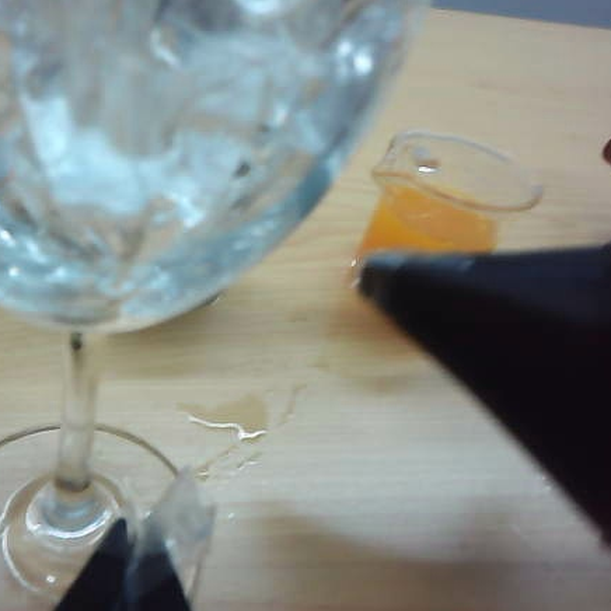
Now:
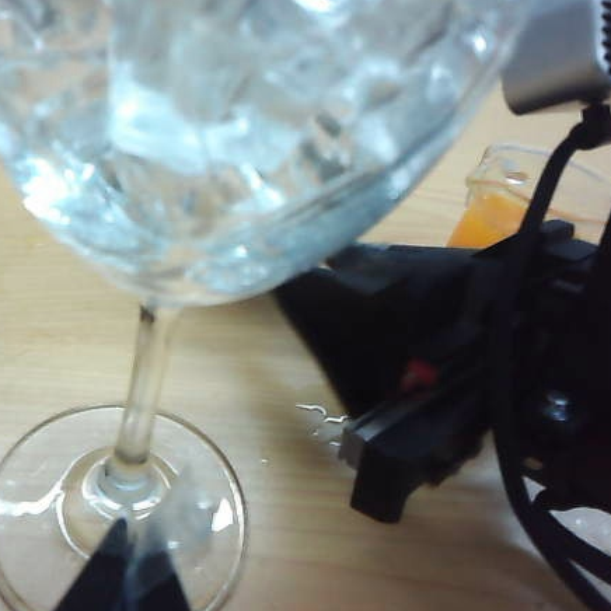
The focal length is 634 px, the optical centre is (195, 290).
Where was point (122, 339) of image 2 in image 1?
[21, 373]
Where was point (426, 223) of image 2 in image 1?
[343, 217]
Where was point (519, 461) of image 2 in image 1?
moved
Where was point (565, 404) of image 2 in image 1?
moved
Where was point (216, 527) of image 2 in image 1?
hidden
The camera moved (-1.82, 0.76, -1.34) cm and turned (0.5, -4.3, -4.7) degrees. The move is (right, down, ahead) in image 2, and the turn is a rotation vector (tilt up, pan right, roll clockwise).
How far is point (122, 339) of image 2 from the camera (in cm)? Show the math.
Same point in image 1: (21, 373)
Lens distortion: small
Corrected for the turn = (21, 373) rotated by (-0.5, 4.3, 4.7) degrees = (65, 365)
Parallax in x = 65 - 122 = -57 px
Pixels from centre = 65 - 195 = -130 px
Depth = (focal length · move right - pixels from centre · move ahead) / parallax = (634 · (-1.82) - (-130) · (-1.34)) / (-57) = (-1153.88 - 174.2) / (-57) = -1328.08 / (-57) = 23.3 cm
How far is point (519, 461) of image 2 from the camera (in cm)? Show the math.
Same point in image 1: it moved, so can't triangulate
Estimated depth ≈ 16.8 cm
